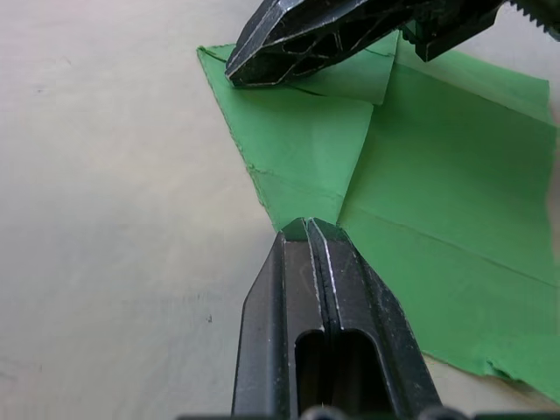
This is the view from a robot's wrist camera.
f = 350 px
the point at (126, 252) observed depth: 9 cm
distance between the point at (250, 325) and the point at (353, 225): 5 cm
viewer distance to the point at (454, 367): 9 cm
